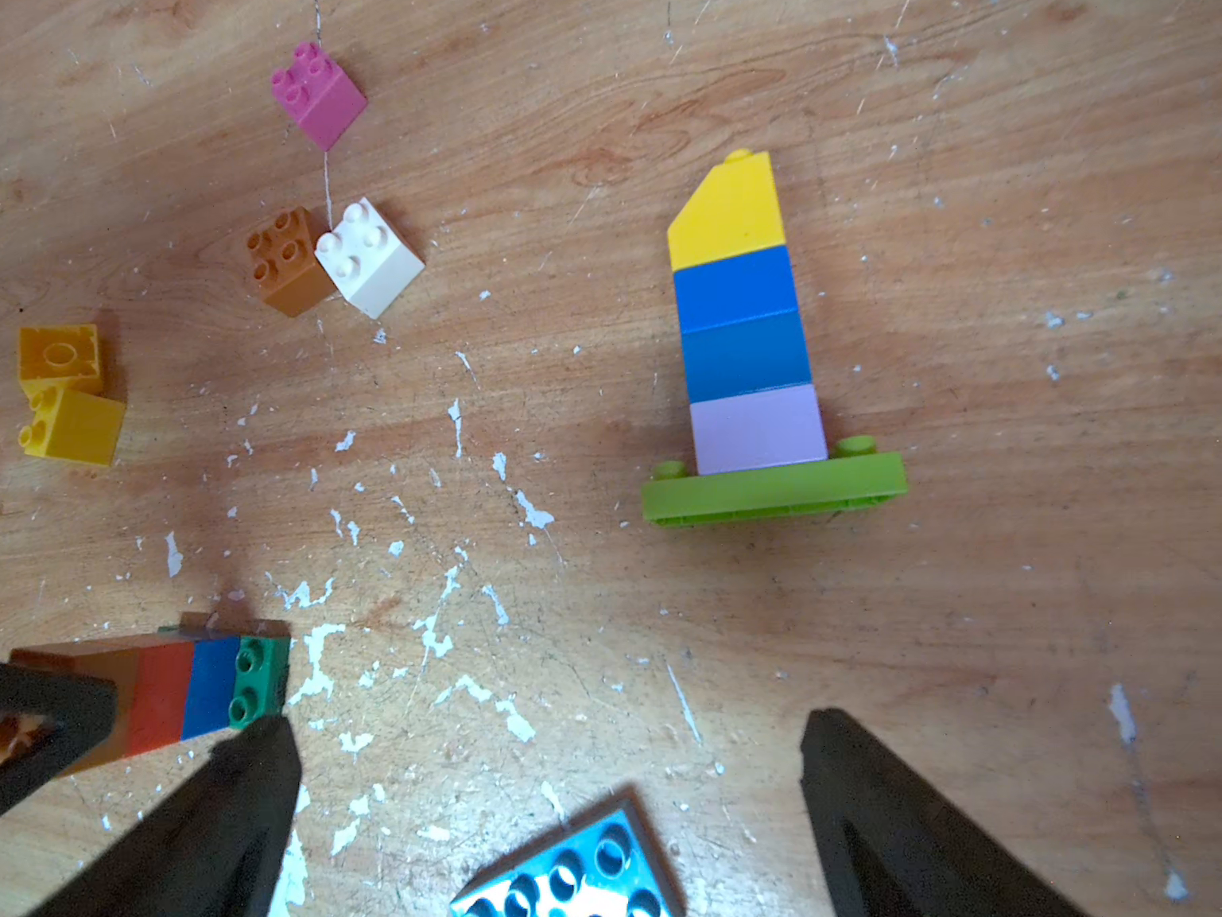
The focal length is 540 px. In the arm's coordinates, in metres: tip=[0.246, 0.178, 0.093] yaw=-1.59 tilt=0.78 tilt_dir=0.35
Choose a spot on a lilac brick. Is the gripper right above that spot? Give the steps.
Lilac brick: at (763, 429)
Spot straight below the gripper: (639, 672)
Error right in the image ≈ 0.042 m
Error up in the image ≈ 0.063 m
Image right, in the arm's axes = (cos(yaw), sin(yaw)) = (cos(-1.59), sin(-1.59)) = (-0.019, -1.000)
Image up, in the arm's axes = (-sin(yaw), cos(yaw)) = (1.000, -0.019)
Move = error right × image right + error up × image up = 0.042 × (-0.019, -1.000) + 0.063 × (1.000, -0.019) = (0.062, -0.043) m
Goal = tip + move = (0.246, 0.178) + (0.062, -0.043) = (0.308, 0.135) m
Length of the move = √(0.062² + (-0.043)²) = 0.075 m
Lined up (within 0.02 m)? 0.075 ≥ 0.02, so no
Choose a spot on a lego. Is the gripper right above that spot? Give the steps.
Lego: at (366, 257)
Spot straight below the gripper: (639, 672)
Error right in the image ≈ -0.102 m
Error up in the image ≈ 0.145 m
Image right, in the arm's axes = (cos(yaw), sin(yaw)) = (cos(-1.59), sin(-1.59)) = (-0.019, -1.000)
Image up, in the arm's axes = (-sin(yaw), cos(yaw)) = (1.000, -0.019)
Move = error right × image right + error up × image up = -0.102 × (-0.019, -1.000) + 0.145 × (1.000, -0.019) = (0.147, 0.099) m
Goal = tip + move = (0.246, 0.178) + (0.147, 0.099) = (0.393, 0.277) m
Length of the move = √(0.147² + 0.099²) = 0.177 m
Lined up (within 0.02 m)? 0.177 ≥ 0.02, so no
